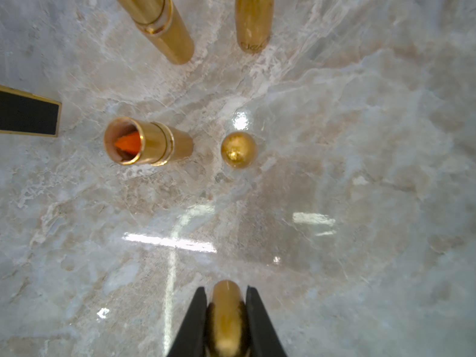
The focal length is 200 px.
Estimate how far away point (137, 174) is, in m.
0.139
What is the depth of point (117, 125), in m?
0.077
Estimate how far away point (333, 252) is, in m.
0.129
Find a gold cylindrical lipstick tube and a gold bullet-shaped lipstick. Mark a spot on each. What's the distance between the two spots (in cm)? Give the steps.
Gold cylindrical lipstick tube: pixel (166, 144), depth ~ 9.2 cm
Gold bullet-shaped lipstick: pixel (249, 35), depth ~ 10.7 cm
Difference in the image plane ~ 6.8 cm
Depth difference = 10.7 - 9.2 = 1.5 cm
Total distance = sqrt(difference in the image plane**2 + depth difference**2) = sqrt(6.8**2 + 1.5**2) = 7.0 cm
